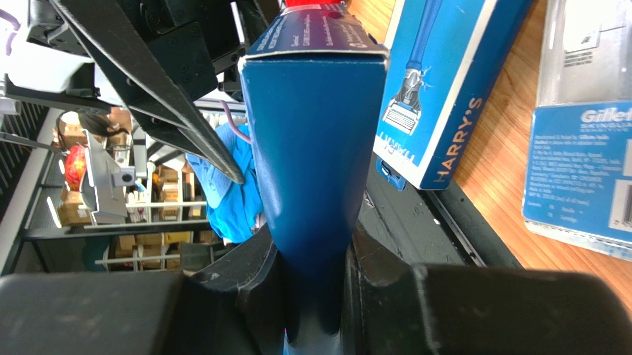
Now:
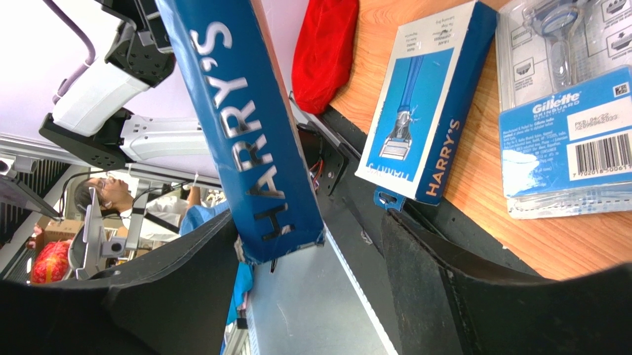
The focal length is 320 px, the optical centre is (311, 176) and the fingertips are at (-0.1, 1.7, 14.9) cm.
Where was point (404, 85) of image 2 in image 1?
[416, 31]
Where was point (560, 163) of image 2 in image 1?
[602, 201]
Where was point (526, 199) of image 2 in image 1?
[547, 229]
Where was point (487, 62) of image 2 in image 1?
[533, 11]
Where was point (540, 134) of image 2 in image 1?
[584, 153]
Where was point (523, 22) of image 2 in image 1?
out of view
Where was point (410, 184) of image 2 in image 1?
[415, 168]
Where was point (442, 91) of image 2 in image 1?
[464, 59]
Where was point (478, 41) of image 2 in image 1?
out of view
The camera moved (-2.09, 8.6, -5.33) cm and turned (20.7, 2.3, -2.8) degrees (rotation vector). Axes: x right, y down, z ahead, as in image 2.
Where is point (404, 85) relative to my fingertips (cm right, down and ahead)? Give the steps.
Match in image 1: (416, 31)
Lens distortion: small
Corrected for the turn = (416, 31) rotated by (-20.7, -2.3, 2.8) degrees = (397, 161)
Disparity in y = 161 - 85 = 76 px
Pixels from centre = 161 - 176 = -15 px
Depth = (focal length × move down - pixels from centre × move ahead) / disparity = (320 × 8.6 - (-15) × (-5.33)) / 76 = (2752 - 79.95) / 76 = 2672.05 / 76 = 35.2 cm
Right of the camera = (x - centre x) × depth / focal length = (404 - 311) × 35.2 / 320 = 10.2 cm
Down from the camera = (y - centre y) × depth / focal length = (85 - 176) × 35.2 / 320 = -10.0 cm
From the fingertips = (right, down, depth) - fingertips = (10.2, -10.0, 35.2) - (-0.1, 1.7, 14.9) = (10.3, -11.7, 20.3) cm
Between the fingers? no
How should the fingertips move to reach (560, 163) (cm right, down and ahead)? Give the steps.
Match in image 1: (602, 201)
Lens distortion: small
Corrected for the turn = (602, 201) rotated by (-20.7, -2.3, 2.8) degrees = (604, 339)
Disparity in y = 339 - 163 = 176 px
Pixels from centre = 339 - 176 = 163 px
Depth = (focal length × move down - pixels from centre × move ahead) / disparity = (320 × 8.6 - 163 × (-5.33)) / 176 = (2752 - (-868.79)) / 176 = 3620.79 / 176 = 20.6 cm
Right of the camera ≈ 16.3 cm
Down from the camera ≈ -0.9 cm
From the fingertips = (right, down, depth) - fingertips = (16.3, -0.9, 20.6) - (-0.1, 1.7, 14.9) = (16.4, -2.6, 5.7) cm
Between the fingers? no
